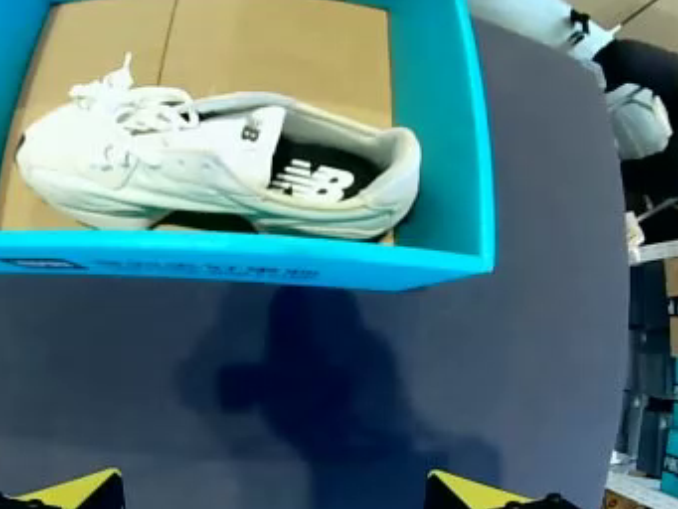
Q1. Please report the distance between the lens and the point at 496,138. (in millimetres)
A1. roughly 402 millimetres

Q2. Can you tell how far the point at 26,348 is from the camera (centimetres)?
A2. roughly 27.1 centimetres

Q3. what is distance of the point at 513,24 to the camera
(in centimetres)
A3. roughly 149.0 centimetres

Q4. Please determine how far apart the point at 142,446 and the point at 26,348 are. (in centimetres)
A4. roughly 13.1 centimetres

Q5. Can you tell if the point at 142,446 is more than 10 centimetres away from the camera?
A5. yes

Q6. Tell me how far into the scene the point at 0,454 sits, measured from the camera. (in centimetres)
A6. roughly 24.6 centimetres

